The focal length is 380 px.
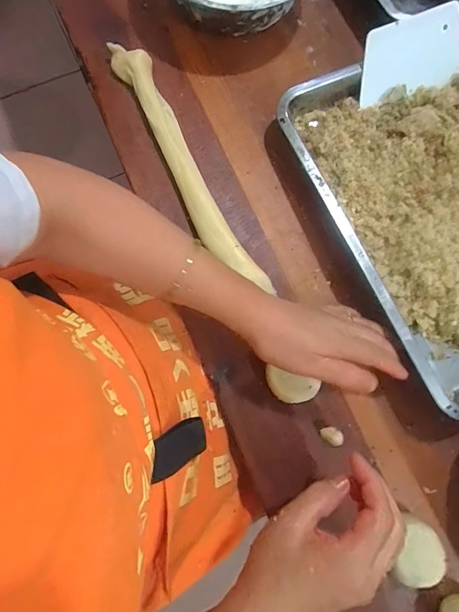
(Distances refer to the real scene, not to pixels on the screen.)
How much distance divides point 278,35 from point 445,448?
53.8 centimetres

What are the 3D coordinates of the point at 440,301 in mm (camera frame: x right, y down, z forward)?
(220, -8, 419)

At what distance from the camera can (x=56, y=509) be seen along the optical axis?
17.5 cm

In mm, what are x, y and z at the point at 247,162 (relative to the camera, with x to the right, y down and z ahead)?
(21, -180, 455)

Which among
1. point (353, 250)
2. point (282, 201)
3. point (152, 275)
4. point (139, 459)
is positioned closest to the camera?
point (139, 459)

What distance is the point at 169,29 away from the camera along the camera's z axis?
45.5 cm

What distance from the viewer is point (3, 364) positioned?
0.173m

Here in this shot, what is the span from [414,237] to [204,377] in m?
0.273

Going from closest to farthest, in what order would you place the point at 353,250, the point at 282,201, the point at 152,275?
the point at 152,275
the point at 353,250
the point at 282,201

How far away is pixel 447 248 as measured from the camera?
42.3cm

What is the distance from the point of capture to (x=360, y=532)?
0.988 feet

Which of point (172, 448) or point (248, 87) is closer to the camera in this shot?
point (172, 448)

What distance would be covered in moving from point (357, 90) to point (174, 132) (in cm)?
23.0

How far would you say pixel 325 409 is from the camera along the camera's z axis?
0.423 metres

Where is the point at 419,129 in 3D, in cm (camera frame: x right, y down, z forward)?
(21.6, -20.4, 42.5)

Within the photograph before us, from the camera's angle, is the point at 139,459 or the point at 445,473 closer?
the point at 139,459

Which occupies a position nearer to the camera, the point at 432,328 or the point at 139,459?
the point at 139,459

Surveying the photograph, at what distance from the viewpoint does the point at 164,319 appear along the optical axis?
1.379 ft

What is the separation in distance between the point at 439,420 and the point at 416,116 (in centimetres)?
33.3

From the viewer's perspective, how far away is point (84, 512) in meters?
0.190

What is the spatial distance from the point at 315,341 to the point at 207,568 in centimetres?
26.2

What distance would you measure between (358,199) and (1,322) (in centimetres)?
38.1

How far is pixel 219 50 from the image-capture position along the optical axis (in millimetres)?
476
